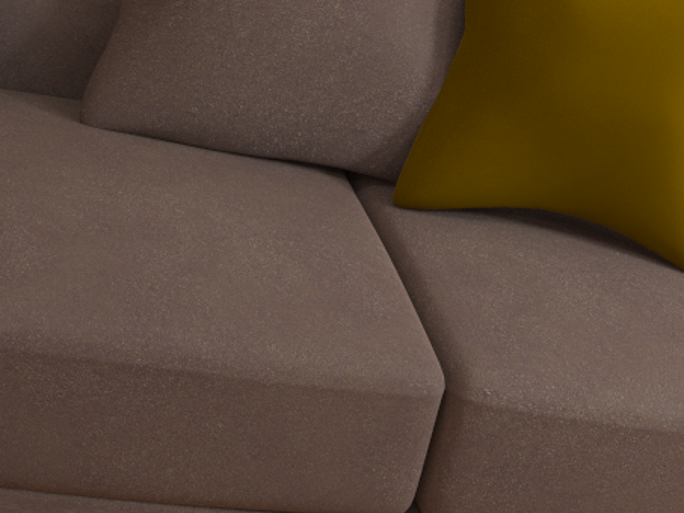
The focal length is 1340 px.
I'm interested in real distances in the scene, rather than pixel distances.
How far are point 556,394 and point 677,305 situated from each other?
1.27 ft

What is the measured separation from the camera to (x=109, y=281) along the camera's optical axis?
1.79 meters

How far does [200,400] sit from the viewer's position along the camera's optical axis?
1.75 metres

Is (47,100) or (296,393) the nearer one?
(296,393)

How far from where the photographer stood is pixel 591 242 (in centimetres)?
232

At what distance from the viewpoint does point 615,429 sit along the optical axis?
1.87 meters

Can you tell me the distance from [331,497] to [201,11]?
93cm

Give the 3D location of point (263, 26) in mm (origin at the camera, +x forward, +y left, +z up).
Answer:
(2318, 137, 403)

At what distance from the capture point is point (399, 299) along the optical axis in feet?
6.49

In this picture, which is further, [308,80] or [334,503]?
[308,80]

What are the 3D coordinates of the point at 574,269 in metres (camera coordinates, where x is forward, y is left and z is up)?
(2.20, -0.37, -0.02)

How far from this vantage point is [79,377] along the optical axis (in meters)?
1.71

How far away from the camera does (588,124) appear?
2.24 m

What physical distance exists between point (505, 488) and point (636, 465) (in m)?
0.18

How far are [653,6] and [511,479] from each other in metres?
0.87

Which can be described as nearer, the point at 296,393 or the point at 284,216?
the point at 296,393

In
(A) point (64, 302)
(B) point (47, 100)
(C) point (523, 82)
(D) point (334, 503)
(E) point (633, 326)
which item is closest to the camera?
(A) point (64, 302)

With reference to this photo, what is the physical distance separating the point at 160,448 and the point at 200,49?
0.83 meters

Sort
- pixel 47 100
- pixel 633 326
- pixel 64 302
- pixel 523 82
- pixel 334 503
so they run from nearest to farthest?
pixel 64 302 < pixel 334 503 < pixel 633 326 < pixel 523 82 < pixel 47 100

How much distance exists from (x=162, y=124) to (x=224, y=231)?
0.42m

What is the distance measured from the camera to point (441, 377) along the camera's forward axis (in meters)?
1.83

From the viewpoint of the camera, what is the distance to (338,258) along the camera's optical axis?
204 centimetres

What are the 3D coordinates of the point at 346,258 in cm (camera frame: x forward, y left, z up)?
(205, -1, 0)
